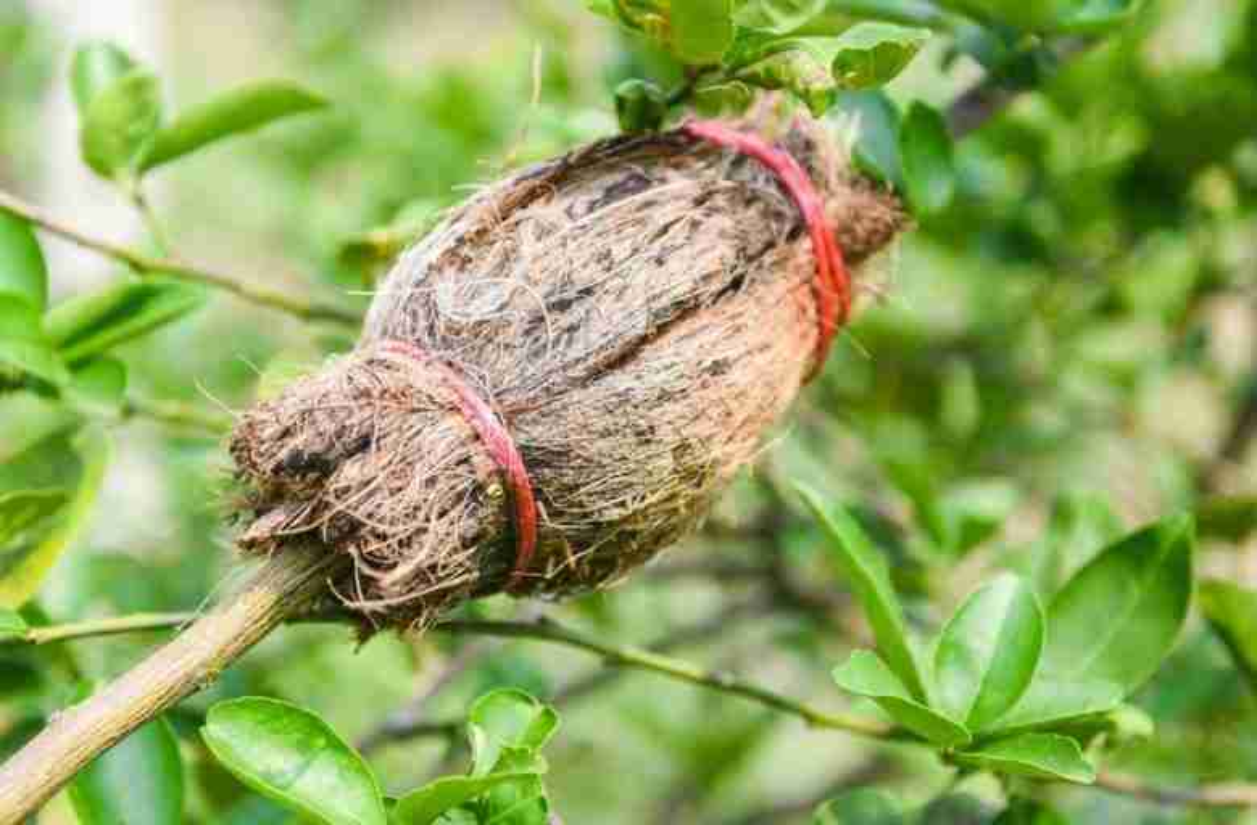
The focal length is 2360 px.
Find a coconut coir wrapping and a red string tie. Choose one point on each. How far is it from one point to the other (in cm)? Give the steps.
Coconut coir wrapping: pixel (569, 369), depth ≈ 40.7 cm
Red string tie: pixel (813, 218), depth ≈ 43.6 cm
Gap across the image ≈ 5.3 cm
Depth gap = 43.6 - 40.7 = 2.9 cm
Straight-line distance = sqrt(gap across the image^2 + depth gap^2) = sqrt(5.3^2 + 2.9^2) = 6.0 cm
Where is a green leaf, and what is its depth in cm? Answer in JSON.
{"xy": [871, 590], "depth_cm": 42.2}
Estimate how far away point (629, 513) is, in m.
0.411
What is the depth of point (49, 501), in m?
0.451
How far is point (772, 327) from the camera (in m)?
0.428
